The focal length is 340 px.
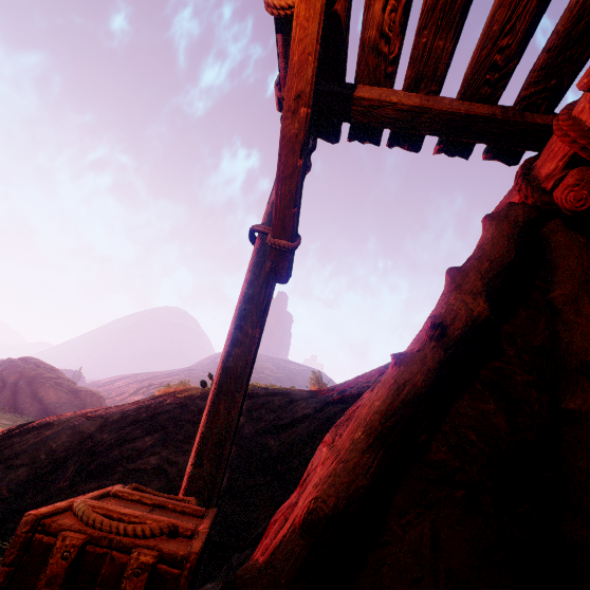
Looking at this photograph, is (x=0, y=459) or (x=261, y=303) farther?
(x=0, y=459)

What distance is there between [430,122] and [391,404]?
240cm

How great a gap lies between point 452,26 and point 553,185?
1.43 metres

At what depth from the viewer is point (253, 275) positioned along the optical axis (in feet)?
9.45

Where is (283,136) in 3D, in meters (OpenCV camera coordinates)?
(-0.08, -1.16, 2.51)

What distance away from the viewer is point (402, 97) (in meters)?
2.86

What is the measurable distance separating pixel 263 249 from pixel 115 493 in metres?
1.98

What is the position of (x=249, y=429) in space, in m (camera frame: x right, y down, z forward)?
(-0.63, 1.86, 4.66)

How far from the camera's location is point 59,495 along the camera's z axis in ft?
12.3

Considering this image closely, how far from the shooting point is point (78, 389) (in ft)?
106

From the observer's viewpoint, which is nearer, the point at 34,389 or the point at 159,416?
the point at 159,416

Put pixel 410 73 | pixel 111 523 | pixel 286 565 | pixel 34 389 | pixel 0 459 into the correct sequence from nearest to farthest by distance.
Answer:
pixel 111 523 < pixel 286 565 < pixel 410 73 < pixel 0 459 < pixel 34 389

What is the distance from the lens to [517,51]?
95.7 inches

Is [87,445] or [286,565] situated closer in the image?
[286,565]

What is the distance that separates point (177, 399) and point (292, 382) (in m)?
71.3

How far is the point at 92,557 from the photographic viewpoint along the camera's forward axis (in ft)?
4.22

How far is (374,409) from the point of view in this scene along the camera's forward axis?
2241 mm

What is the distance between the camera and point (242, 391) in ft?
8.40

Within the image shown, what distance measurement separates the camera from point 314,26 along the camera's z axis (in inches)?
87.7

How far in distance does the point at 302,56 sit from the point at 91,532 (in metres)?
2.83

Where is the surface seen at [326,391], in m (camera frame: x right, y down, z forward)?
(0.53, 1.62, 5.59)

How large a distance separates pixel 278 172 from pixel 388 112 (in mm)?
1194

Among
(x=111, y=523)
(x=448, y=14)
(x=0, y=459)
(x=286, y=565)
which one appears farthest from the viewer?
(x=0, y=459)
